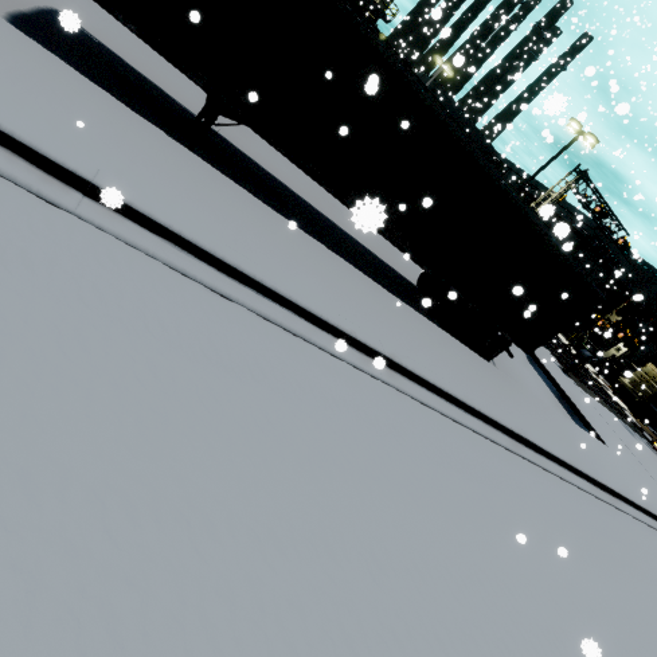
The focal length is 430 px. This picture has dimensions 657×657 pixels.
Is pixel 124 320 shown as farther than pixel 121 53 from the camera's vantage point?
No

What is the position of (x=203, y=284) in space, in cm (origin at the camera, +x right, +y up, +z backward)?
(-156, 56, -524)

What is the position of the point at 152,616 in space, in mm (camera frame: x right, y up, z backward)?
(-1063, -1712, -2641)

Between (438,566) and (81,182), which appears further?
(438,566)

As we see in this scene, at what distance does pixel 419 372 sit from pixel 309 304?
8.84 ft

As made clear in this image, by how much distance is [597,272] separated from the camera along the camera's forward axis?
5550 cm

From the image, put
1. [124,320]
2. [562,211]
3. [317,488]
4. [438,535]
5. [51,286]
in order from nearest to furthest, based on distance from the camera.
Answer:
[51,286], [124,320], [317,488], [438,535], [562,211]

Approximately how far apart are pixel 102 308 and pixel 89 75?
620 cm

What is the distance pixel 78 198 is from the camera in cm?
449

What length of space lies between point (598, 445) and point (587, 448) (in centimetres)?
235

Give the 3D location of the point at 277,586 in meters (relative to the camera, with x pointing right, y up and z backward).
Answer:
(-0.40, -1.94, -3.39)

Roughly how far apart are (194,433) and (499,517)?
5.45 m

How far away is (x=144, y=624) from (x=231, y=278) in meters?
3.98

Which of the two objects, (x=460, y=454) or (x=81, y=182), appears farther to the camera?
(x=460, y=454)

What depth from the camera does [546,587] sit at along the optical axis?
6673 mm

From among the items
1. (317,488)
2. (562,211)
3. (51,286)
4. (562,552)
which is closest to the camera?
(51,286)

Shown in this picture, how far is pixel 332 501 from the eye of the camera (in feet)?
14.6

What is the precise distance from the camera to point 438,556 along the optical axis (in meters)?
5.19

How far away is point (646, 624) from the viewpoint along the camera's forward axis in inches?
341

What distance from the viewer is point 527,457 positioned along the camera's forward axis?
10.0m

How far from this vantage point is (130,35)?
35.3ft

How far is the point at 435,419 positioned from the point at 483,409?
74.2 inches

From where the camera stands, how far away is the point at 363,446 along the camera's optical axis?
554 cm
